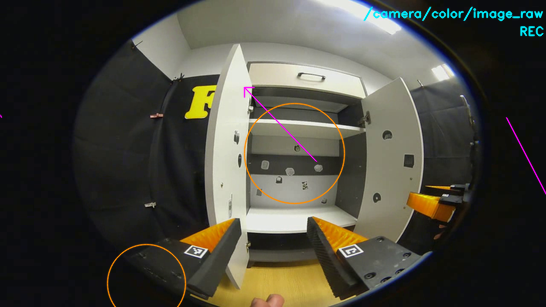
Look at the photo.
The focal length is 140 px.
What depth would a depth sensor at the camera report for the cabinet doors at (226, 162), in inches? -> 9.9
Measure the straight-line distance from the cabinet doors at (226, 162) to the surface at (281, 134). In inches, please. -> 19.3
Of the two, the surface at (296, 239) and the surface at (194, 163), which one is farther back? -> surface at (194, 163)
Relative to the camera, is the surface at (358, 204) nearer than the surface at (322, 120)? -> Yes
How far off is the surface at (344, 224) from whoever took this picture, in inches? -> 17.9
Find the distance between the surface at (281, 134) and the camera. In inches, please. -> 27.6
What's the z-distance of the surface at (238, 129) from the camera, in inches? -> 13.1
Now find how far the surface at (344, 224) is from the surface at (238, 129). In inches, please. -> 22.8
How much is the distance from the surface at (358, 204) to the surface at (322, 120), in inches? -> 22.4
